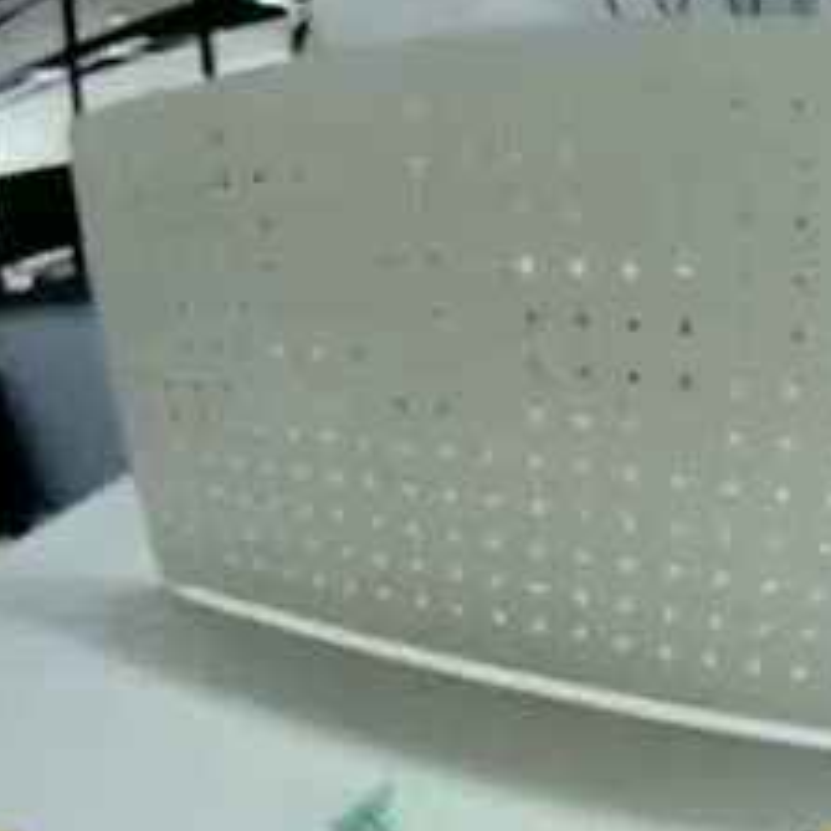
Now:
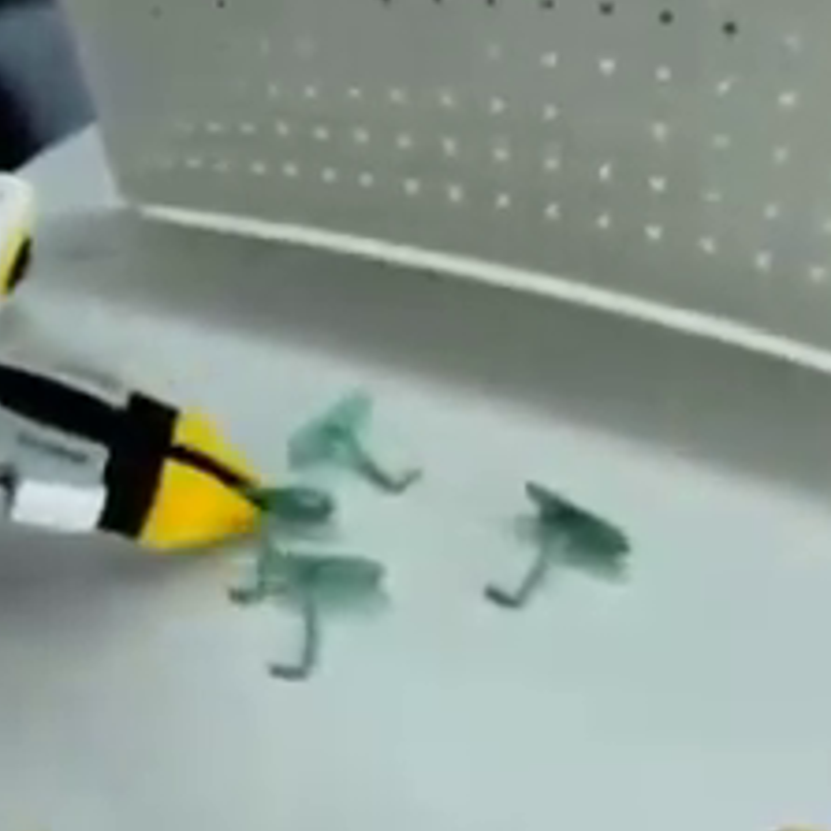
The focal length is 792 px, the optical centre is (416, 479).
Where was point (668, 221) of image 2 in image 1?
[634, 635]
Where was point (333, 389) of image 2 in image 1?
[362, 780]
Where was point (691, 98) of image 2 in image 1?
[651, 540]
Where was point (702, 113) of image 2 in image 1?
[660, 551]
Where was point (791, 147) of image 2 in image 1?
[731, 573]
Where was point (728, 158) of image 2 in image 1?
[681, 584]
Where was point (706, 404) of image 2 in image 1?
[667, 781]
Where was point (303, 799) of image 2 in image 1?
out of view
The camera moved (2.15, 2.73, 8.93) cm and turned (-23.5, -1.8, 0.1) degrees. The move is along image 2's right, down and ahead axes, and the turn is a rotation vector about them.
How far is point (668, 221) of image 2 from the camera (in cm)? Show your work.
Match in image 1: (634, 635)
Lens distortion: too large to triangulate
Depth by eye: about 33.0 cm
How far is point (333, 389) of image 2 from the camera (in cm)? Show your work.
Match in image 1: (362, 780)
Lens distortion: too large to triangulate
Depth by eye: about 36.0 cm
